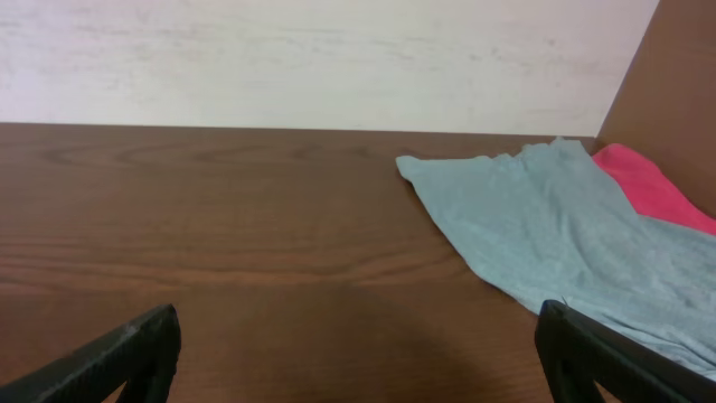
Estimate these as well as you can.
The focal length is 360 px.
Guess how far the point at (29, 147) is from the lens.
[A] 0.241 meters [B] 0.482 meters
[B] 0.482 meters
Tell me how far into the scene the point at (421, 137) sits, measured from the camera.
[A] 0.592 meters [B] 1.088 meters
[A] 0.592 meters
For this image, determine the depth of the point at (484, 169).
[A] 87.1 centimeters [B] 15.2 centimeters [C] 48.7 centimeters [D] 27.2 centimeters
[C] 48.7 centimeters
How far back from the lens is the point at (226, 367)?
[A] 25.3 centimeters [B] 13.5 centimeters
[A] 25.3 centimeters
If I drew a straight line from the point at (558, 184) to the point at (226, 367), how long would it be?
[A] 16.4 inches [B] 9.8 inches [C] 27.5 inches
[A] 16.4 inches
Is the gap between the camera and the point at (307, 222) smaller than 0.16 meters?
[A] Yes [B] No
[B] No
